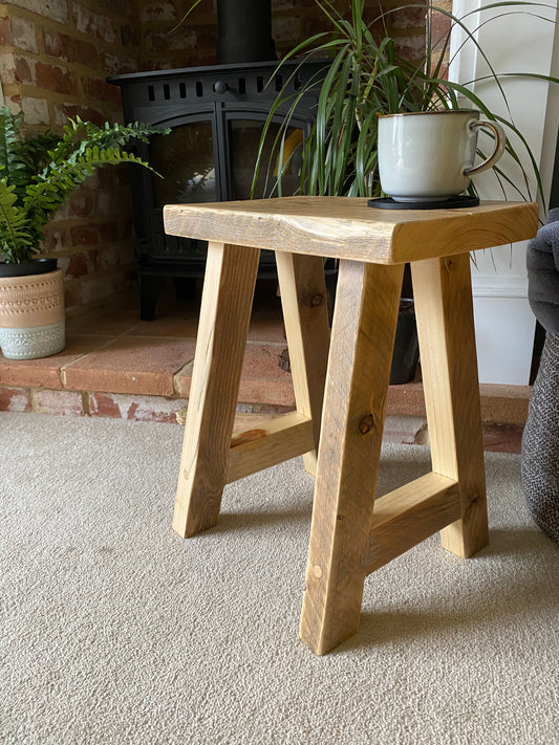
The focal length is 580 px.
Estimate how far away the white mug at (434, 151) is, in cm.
71.8
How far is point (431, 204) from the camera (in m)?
0.742
